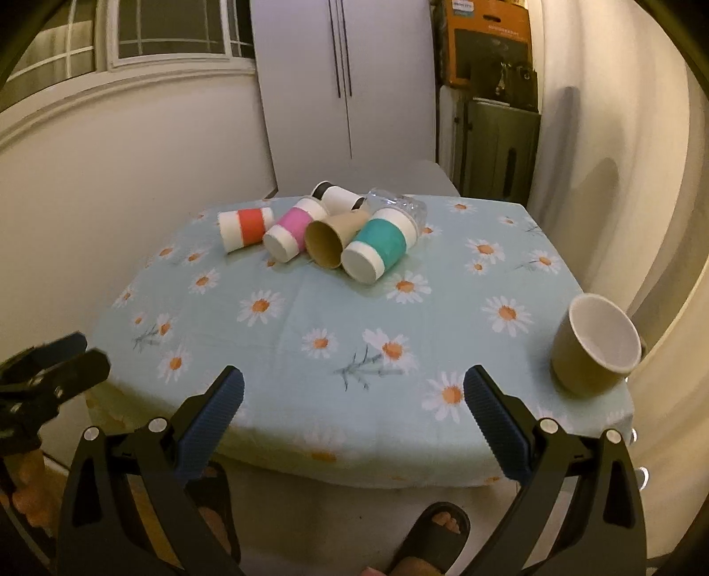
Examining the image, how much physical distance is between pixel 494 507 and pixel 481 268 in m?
0.529

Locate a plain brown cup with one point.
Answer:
(330, 239)

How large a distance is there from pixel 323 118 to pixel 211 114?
0.648 m

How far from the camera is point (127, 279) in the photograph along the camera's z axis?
2.136 feet

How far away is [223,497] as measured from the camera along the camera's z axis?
1.463 feet

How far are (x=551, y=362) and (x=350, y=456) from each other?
0.220 m

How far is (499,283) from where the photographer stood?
1.071 ft

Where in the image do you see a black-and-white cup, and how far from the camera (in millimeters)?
[338, 197], 425 millimeters

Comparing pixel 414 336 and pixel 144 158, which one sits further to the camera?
pixel 144 158

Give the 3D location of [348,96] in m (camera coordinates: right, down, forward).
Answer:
(-0.013, -1.088, 1.216)

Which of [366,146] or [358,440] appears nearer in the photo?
[358,440]

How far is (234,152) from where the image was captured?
1.167 m

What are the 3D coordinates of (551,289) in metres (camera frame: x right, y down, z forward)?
(0.280, -0.006, 0.306)

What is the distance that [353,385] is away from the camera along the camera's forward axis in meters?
0.243

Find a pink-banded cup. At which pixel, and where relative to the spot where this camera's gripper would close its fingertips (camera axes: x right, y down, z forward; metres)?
(290, 231), offset (-0.086, -0.125, 0.242)

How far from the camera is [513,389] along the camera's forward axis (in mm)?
215

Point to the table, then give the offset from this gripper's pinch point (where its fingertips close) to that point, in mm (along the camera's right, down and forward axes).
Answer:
[310,319], offset (-47, -7, 180)

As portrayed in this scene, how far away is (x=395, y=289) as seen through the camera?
337 mm

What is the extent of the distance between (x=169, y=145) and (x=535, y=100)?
1483 mm

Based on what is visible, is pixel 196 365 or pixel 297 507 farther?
pixel 297 507

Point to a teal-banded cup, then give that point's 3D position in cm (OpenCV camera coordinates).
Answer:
[379,251], at (3.3, -5.1, 31.7)

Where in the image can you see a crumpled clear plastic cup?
(399, 206)

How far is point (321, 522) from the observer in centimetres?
42.8
